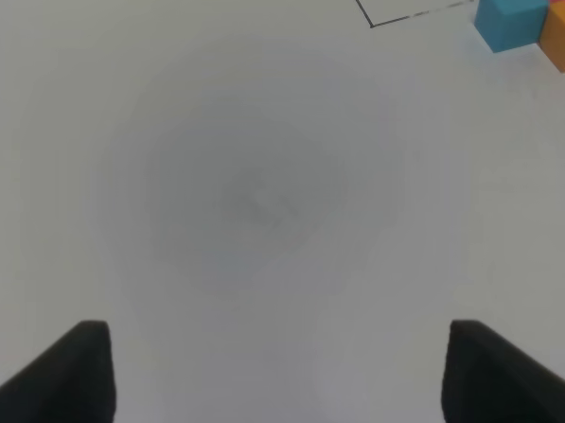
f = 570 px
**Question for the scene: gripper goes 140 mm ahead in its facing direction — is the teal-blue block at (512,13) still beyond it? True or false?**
True.

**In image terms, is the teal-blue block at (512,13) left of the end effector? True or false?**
False.

